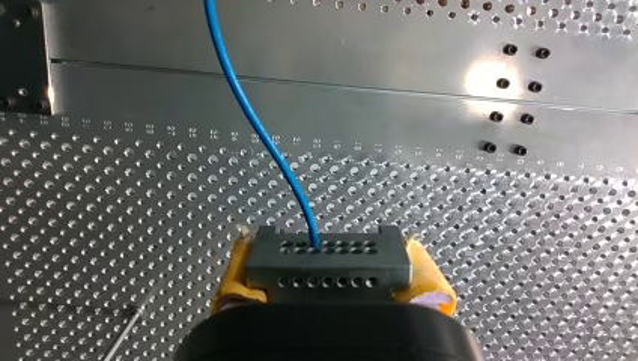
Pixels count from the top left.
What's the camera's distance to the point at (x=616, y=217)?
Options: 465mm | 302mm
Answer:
465mm
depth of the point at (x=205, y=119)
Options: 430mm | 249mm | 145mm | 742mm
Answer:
430mm
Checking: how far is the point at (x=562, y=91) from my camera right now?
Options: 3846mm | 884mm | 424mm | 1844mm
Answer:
424mm
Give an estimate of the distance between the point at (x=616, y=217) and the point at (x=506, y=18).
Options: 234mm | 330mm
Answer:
234mm
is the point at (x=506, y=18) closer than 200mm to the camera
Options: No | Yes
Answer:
No
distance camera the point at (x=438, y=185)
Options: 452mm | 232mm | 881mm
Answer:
452mm
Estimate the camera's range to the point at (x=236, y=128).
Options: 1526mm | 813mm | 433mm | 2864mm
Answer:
433mm
